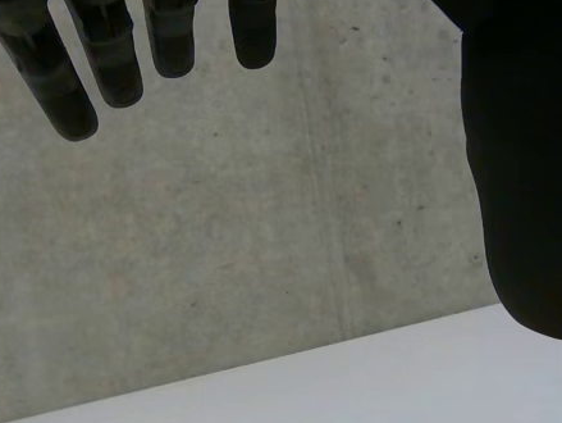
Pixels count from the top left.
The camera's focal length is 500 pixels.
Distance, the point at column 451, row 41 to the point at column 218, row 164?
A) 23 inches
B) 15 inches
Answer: B) 15 inches
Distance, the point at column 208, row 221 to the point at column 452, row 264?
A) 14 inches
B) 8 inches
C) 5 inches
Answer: A) 14 inches
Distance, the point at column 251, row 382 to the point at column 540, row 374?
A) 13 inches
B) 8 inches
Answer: A) 13 inches
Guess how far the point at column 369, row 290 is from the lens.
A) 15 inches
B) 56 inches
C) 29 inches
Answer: C) 29 inches
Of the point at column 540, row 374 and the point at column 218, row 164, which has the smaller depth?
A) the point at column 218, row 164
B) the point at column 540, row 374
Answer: B) the point at column 540, row 374
